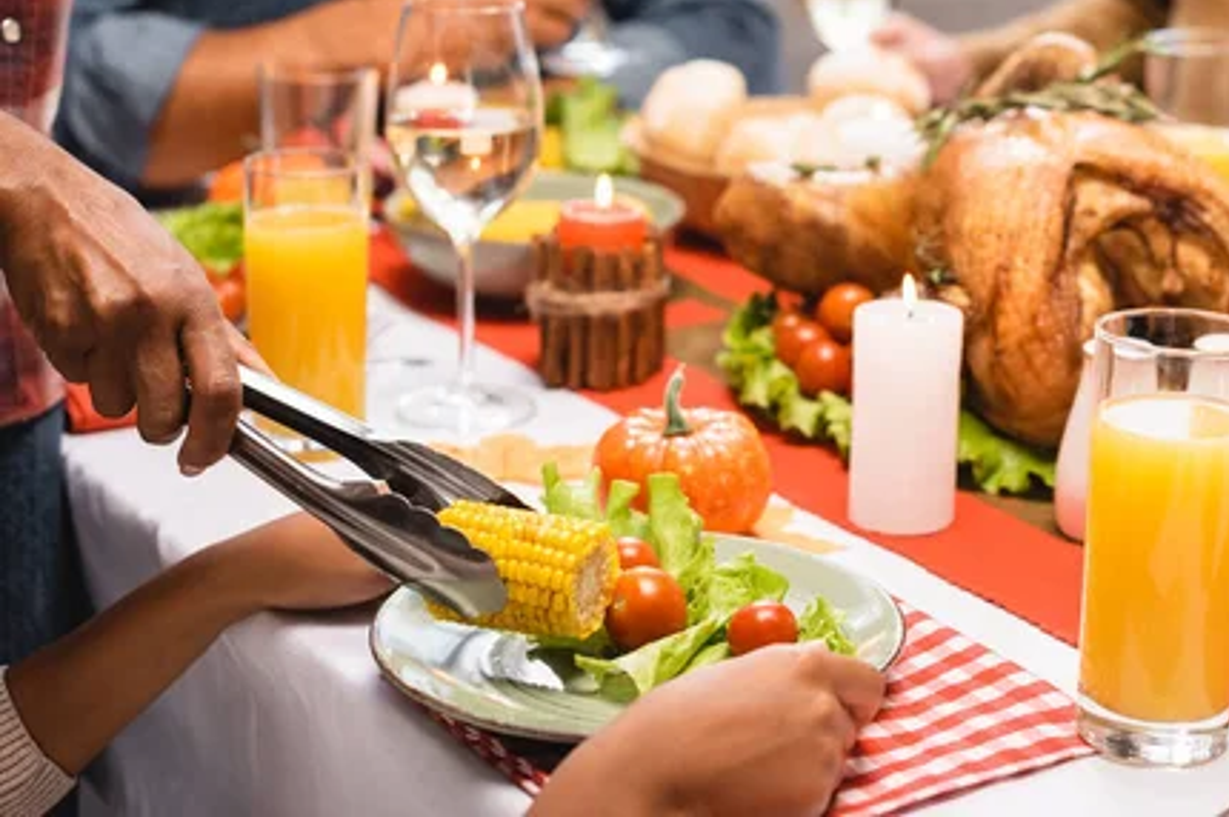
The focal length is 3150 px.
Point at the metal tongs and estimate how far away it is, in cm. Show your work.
Location: (378, 501)
Edge pixels: (244, 398), (504, 587)
Span in pixels = √((504 - 244)² + (587 - 398)²) = 321 px
Real span ≈ 12.6 cm
Depth = focal length · real span / span in pixels = 3150 · 12.6 / 321 = 123.6 cm
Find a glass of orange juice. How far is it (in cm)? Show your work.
Location: (1164, 532)
Edge pixels: (1147, 761), (1187, 309)
Span in pixels = √((1187 - 1147)² + (761 - 309)²) = 454 px
Real span ≈ 17.6 cm
Depth = focal length · real span / span in pixels = 3150 · 17.6 / 454 = 122.1 cm
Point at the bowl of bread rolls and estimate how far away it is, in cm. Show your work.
Location: (773, 127)
Edge pixels: (630, 147), (927, 98)
Span in pixels = √((927 - 630)² + (147 - 98)²) = 301 px
Real span ≈ 18.3 cm
Depth = focal length · real span / span in pixels = 3150 · 18.3 / 301 = 191.5 cm
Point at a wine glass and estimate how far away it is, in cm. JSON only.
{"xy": [461, 161], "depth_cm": 154.7}
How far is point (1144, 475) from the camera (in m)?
1.22
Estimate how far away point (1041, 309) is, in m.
1.50
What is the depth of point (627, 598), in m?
1.25
